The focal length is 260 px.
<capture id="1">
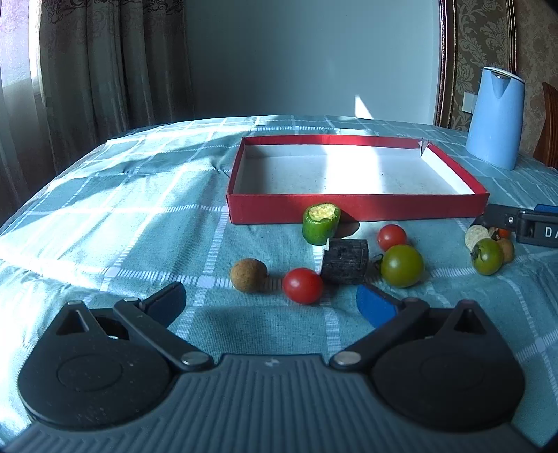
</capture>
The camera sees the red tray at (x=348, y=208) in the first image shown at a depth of 0.247 metres.
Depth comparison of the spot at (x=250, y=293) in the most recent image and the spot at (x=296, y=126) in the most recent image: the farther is the spot at (x=296, y=126) in the most recent image.
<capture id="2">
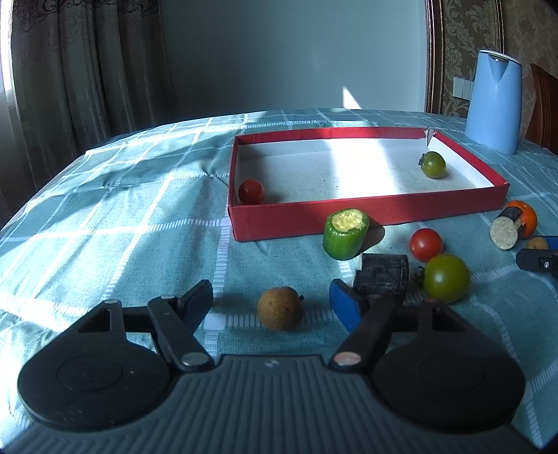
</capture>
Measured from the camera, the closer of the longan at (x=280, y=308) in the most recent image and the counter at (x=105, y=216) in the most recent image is the longan.
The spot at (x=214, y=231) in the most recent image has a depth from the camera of 0.228 metres.
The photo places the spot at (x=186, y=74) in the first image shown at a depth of 1.185 metres.
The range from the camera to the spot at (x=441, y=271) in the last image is 0.137 metres.
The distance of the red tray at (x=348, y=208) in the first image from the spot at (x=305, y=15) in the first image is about 1.148 metres.
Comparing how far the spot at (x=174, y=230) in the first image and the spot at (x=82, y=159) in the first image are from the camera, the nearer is the spot at (x=174, y=230) in the first image.
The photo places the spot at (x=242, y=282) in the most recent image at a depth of 0.178 metres.
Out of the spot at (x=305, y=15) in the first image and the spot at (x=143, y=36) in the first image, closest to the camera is the spot at (x=143, y=36) in the first image.
